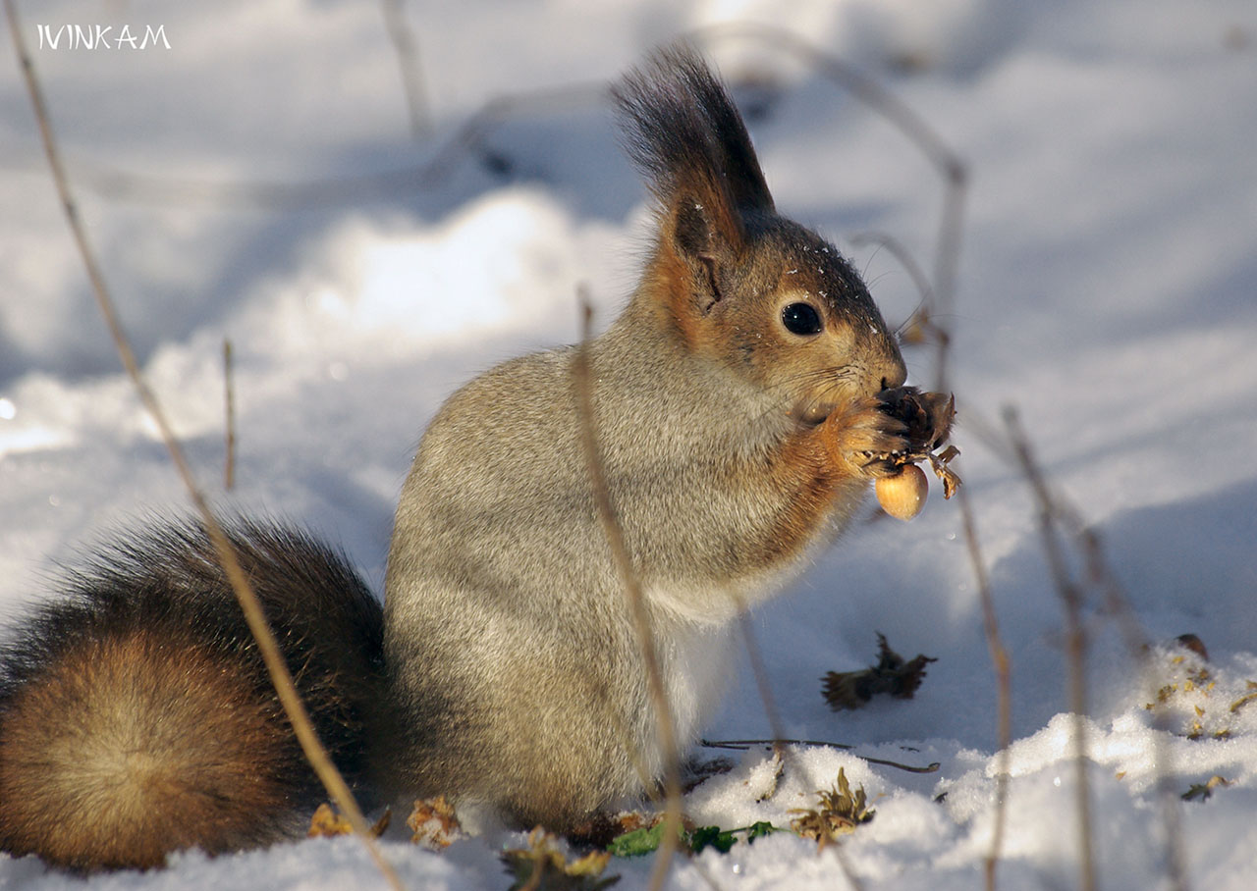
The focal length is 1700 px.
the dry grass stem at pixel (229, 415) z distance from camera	57.0cm.
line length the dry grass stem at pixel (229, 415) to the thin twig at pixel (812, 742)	22.6cm.
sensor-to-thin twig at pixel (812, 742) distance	48.5cm.
